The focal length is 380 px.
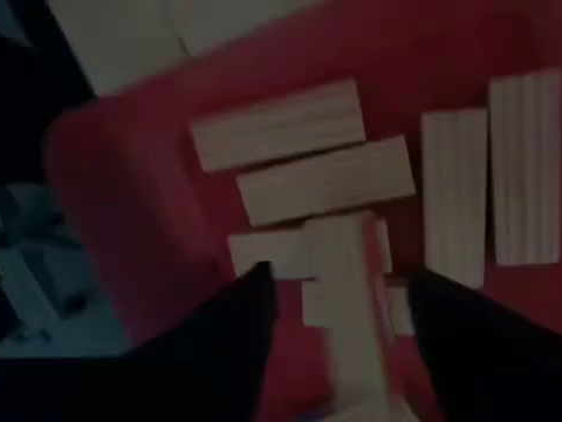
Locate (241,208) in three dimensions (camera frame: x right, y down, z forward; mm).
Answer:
(-19, -1, 189)

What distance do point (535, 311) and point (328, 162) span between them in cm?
12.2

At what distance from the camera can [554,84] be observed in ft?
0.429

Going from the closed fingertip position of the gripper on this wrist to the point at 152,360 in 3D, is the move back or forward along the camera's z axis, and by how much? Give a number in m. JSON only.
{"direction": "back", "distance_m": 0.055}

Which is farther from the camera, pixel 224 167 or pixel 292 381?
pixel 292 381

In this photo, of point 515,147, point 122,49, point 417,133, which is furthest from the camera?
point 122,49

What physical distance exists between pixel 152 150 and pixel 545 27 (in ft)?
0.587

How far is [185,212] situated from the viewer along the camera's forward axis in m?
0.200

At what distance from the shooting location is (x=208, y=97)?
0.596ft

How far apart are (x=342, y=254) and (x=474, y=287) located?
61 mm

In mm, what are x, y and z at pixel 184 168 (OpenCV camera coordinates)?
(-48, -21, 194)

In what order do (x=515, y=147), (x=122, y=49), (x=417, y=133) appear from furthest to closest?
(x=122, y=49) → (x=417, y=133) → (x=515, y=147)

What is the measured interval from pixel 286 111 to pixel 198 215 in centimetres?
7.3

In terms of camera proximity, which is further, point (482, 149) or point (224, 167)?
point (224, 167)

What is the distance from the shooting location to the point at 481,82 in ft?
0.490

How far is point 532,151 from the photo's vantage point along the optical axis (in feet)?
0.457

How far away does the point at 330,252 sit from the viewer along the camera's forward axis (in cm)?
16.2

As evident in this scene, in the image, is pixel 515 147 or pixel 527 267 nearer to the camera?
pixel 515 147

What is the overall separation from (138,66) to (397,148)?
13.0cm

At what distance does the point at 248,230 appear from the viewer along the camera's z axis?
0.595ft

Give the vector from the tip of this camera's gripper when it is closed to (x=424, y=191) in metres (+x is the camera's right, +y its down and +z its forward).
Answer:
(0.042, -0.027, 0.048)

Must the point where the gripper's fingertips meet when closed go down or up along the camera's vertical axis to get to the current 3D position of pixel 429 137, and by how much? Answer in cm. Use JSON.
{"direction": "up", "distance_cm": 4.8}

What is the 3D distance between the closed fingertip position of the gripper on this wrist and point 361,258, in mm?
53

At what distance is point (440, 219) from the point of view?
15.7 cm

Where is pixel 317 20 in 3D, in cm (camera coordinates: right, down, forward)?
(1.6, -8.0, 16.0)

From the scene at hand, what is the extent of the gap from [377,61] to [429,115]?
3.3 cm

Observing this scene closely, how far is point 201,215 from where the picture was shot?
197mm
